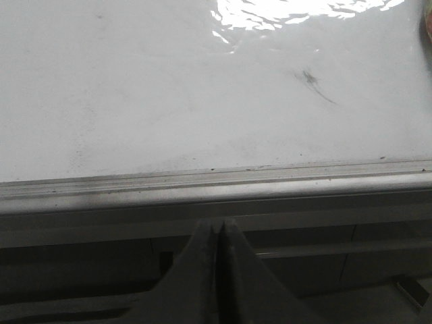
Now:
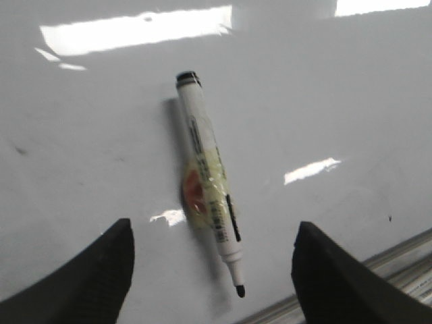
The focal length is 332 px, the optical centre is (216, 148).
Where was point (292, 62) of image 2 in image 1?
out of view
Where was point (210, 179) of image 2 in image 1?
out of view
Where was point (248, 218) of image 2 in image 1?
out of view
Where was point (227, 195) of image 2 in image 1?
out of view
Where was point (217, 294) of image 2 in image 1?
out of view
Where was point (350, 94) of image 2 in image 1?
out of view
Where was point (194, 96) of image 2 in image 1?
out of view
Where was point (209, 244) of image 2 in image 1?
out of view
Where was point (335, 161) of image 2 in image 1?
out of view
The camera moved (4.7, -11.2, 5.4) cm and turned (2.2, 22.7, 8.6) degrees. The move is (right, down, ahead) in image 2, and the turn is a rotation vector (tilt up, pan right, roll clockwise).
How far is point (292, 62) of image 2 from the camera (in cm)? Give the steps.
Match in image 1: out of view, so can't triangulate
Depth: about 25.0 cm
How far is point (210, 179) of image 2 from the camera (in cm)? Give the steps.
Match in image 1: out of view, so can't triangulate
Depth: about 19.5 cm
